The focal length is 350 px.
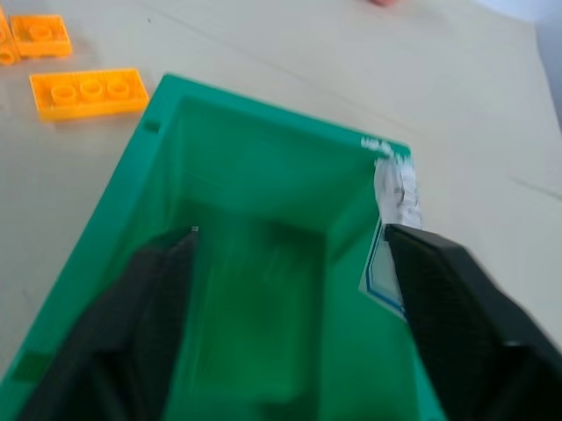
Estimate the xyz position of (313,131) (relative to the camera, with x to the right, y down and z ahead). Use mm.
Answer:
(16, -35, 153)

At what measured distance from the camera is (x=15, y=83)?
0.709ft

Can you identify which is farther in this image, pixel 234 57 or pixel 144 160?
pixel 234 57

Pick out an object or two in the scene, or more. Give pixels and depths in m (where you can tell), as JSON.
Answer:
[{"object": "green block", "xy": [254, 303]}, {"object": "bin", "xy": [262, 114], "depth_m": 0.151}]

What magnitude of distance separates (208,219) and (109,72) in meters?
0.123

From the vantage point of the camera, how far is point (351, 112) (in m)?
0.301

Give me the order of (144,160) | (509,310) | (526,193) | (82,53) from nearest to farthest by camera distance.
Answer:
1. (509,310)
2. (144,160)
3. (82,53)
4. (526,193)

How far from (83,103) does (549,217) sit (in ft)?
1.241

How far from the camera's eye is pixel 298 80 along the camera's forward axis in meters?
0.304

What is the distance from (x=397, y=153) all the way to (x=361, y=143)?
1.7 centimetres

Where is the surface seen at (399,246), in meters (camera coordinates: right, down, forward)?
(0.033, 0.010, 0.092)

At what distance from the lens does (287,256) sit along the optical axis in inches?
7.98

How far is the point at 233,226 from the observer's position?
0.661ft

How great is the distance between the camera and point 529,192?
12.38 inches

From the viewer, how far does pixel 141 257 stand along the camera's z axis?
0.240 ft

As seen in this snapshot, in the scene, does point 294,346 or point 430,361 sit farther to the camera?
point 294,346

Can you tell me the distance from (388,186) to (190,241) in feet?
0.305

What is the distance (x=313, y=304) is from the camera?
7.59 inches
